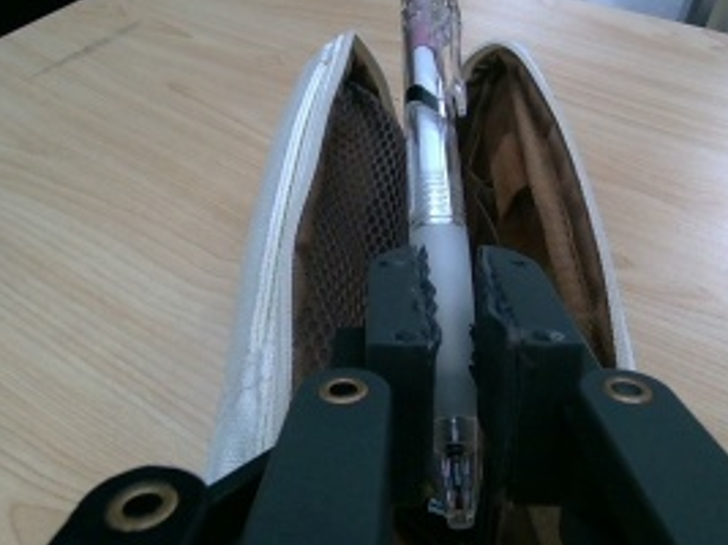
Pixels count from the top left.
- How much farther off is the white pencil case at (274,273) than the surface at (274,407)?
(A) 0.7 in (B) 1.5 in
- B
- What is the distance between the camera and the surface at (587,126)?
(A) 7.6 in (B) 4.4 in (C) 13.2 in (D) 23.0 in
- C
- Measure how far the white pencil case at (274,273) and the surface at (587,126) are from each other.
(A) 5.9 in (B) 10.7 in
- B
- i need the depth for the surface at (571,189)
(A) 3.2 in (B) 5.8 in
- B
